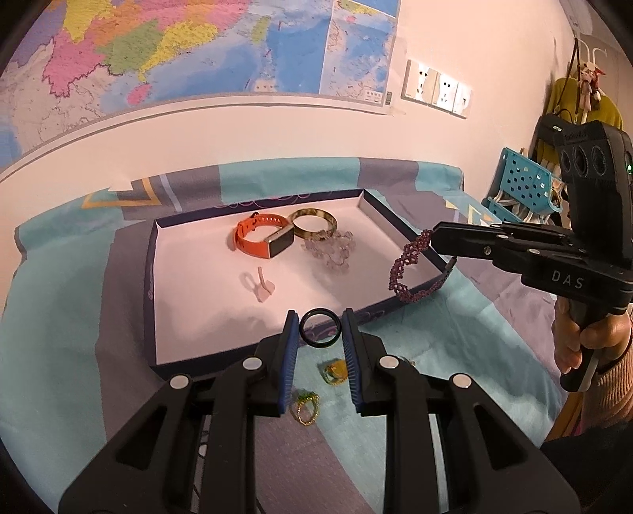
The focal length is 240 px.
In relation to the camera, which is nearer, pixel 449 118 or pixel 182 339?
pixel 182 339

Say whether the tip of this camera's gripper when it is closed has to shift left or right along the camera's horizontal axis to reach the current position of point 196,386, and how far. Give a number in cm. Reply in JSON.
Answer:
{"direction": "left", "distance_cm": 4.1}

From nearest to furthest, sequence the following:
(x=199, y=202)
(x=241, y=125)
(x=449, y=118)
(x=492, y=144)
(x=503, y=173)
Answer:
(x=241, y=125) → (x=199, y=202) → (x=449, y=118) → (x=492, y=144) → (x=503, y=173)

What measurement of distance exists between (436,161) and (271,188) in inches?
17.01

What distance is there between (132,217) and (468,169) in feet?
2.800

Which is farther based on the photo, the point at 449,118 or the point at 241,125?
the point at 449,118

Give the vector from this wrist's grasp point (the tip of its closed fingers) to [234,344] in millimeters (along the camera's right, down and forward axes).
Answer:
(-68, 38, 49)

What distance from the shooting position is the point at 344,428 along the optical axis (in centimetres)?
14.2

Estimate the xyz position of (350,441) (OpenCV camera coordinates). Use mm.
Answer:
(23, 132, 135)

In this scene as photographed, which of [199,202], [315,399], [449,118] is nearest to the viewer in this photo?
[315,399]

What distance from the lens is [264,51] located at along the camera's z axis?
0.821ft

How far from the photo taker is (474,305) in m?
0.246

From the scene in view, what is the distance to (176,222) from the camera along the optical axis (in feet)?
0.832

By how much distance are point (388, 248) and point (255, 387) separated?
26.4 cm

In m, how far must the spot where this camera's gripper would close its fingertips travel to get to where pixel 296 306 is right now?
0.092

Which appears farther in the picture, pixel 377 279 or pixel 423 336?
pixel 377 279

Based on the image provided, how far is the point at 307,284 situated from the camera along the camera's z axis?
0.791ft

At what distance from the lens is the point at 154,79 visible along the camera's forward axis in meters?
0.206

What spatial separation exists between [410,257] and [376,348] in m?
0.087

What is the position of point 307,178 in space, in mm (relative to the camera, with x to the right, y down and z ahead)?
(-19, -132, 401)

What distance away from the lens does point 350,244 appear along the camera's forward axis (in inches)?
11.50

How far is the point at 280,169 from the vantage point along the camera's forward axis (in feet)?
1.228

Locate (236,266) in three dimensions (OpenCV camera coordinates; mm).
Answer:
(-85, 12, 243)

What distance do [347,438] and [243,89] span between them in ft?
1.367

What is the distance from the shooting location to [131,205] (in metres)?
0.285

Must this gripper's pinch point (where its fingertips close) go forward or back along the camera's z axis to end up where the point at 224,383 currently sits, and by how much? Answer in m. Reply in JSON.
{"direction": "back", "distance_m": 0.064}

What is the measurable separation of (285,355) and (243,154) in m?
0.344
